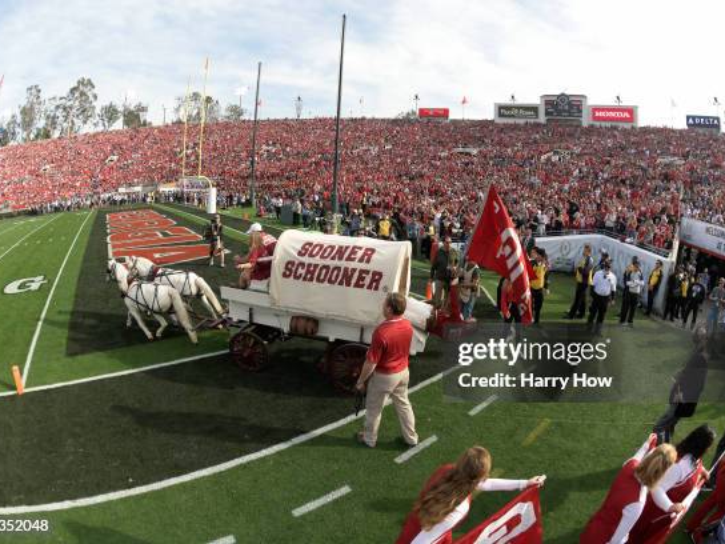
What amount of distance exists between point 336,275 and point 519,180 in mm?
35213

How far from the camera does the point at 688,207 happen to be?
95.2 feet

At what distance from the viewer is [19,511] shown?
6776 mm

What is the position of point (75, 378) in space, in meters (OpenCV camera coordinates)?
(-5.66, 2.09, 10.81)

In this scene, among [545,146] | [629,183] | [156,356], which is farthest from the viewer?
[545,146]

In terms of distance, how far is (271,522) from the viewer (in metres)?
6.47

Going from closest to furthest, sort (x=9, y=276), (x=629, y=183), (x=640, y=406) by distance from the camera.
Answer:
1. (x=640, y=406)
2. (x=9, y=276)
3. (x=629, y=183)

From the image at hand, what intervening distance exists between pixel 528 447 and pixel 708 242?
17.9 meters

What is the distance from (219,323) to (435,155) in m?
47.4

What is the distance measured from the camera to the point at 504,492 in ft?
23.2

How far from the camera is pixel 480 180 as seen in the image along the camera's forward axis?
41.4 m

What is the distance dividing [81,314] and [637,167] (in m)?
41.5

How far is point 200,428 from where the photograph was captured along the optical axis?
868cm

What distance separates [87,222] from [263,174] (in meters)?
20.9

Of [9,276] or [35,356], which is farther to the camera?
[9,276]

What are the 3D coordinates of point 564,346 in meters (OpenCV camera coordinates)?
(2.56, 0.94, 6.88)

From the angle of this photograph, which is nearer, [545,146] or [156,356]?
[156,356]

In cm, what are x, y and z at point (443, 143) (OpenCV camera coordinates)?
(925, -1474, 6230)

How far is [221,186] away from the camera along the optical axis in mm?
51950

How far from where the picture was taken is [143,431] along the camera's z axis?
8630mm

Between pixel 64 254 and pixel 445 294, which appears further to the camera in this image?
pixel 64 254

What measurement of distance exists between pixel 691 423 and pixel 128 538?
8499 millimetres

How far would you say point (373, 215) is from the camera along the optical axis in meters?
28.3
